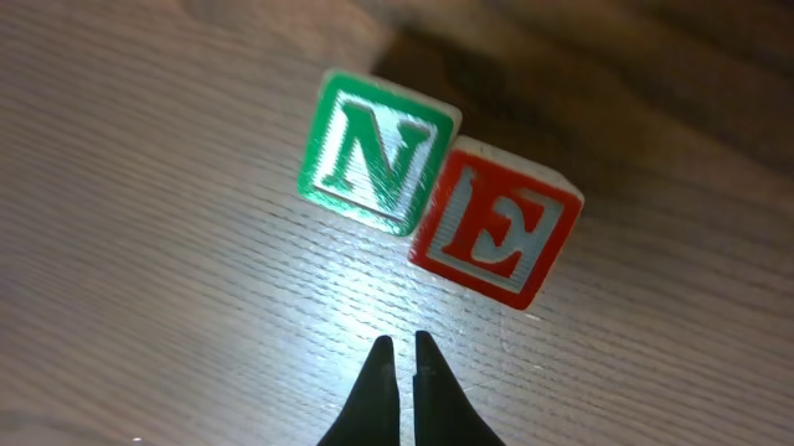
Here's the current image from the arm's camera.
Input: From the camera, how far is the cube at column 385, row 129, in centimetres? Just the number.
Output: 8.5
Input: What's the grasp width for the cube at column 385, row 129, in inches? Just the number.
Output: 1.2
